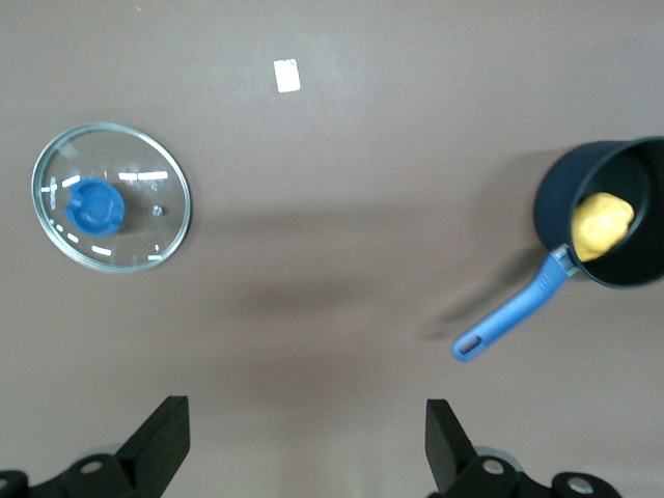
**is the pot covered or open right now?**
The pot is open, with no lid on it.

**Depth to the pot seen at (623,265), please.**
482 mm

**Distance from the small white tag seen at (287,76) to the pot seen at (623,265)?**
452 mm

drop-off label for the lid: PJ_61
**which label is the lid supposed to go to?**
PJ_61

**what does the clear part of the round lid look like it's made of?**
clear glass

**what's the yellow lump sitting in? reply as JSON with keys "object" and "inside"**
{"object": "yellow lump", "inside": "dark blue pot"}

